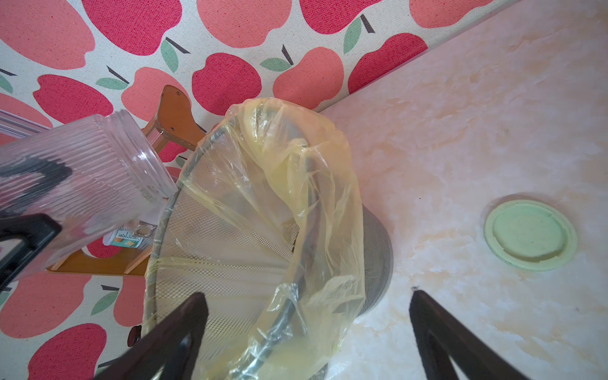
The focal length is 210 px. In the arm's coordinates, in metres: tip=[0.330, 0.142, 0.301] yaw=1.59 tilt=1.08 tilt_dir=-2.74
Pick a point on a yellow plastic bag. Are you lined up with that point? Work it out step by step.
Yellow plastic bag: pixel (279, 135)
Spot straight below the gripper: (424, 306)
Gap right in the picture ≈ -0.039 m
Gap up in the picture ≈ 0.119 m
Picture right, in the arm's axes = (cos(yaw), sin(yaw)) = (cos(1.59), sin(1.59)) = (-0.019, 1.000)
Picture up, in the arm's axes = (-sin(yaw), cos(yaw)) = (-1.000, -0.019)
Move = gap right · picture right + gap up · picture up = -0.039 · (-0.019, 1.000) + 0.119 · (-1.000, -0.019) = (-0.118, -0.041) m
Target = tip + move = (0.330, 0.142) + (-0.118, -0.041) = (0.212, 0.101) m
Length of the move = √((-0.118)² + (-0.041)²) = 0.125 m
Lined up (within 0.02 m)? 0.125 ≥ 0.02, so no
